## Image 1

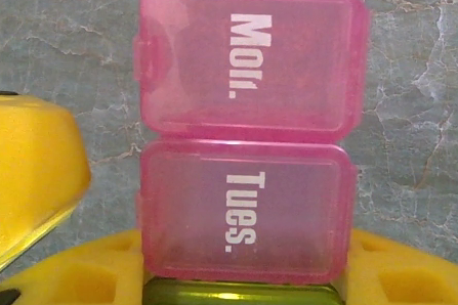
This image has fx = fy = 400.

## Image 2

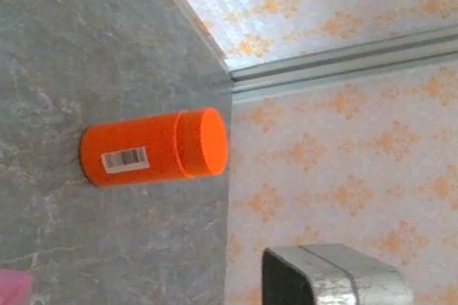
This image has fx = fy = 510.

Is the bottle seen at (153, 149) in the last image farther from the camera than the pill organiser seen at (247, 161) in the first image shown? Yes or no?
Yes
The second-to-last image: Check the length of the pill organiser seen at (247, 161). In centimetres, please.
4.0 centimeters
